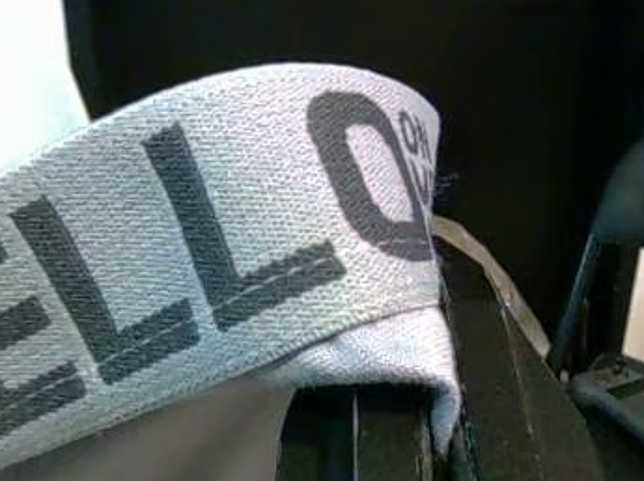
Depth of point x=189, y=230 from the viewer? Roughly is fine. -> I'd say 71 mm.
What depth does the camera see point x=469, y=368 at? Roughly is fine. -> About 76 mm from the camera.
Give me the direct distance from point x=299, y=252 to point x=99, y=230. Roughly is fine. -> Just about 19 mm.
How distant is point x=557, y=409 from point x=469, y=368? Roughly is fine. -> Estimated: 10 mm.
